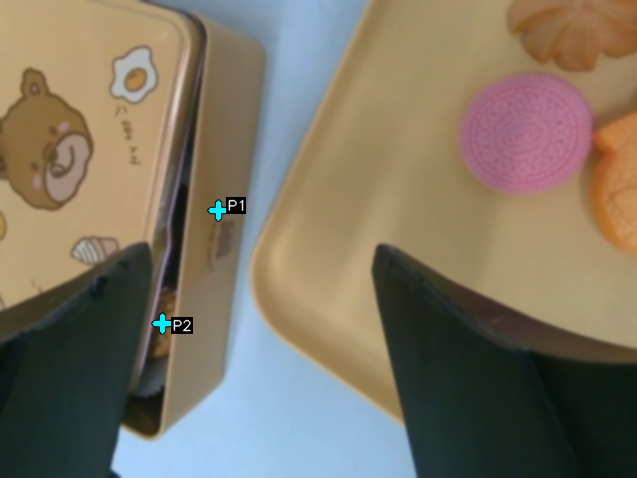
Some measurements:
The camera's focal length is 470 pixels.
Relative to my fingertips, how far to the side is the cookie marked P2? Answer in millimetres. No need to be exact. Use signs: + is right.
-42
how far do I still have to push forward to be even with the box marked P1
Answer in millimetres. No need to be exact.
45
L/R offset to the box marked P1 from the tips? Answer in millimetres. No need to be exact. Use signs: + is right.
-19
